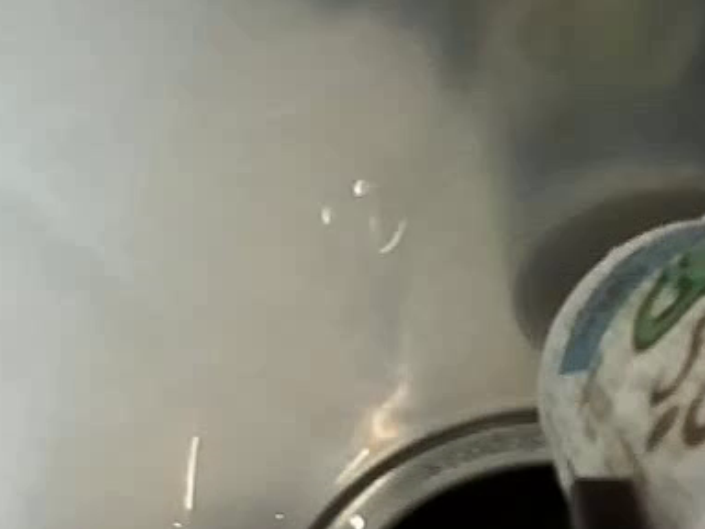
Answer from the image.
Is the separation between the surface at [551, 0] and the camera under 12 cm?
No.

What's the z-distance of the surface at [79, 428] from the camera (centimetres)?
Close to 26.5 cm.

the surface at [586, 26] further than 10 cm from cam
Yes.

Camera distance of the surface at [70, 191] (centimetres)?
Its depth is about 24.2 cm.

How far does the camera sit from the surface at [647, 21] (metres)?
The camera is 0.233 m from the surface at [647, 21].

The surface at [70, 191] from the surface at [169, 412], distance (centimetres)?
Approximately 4.9 cm.

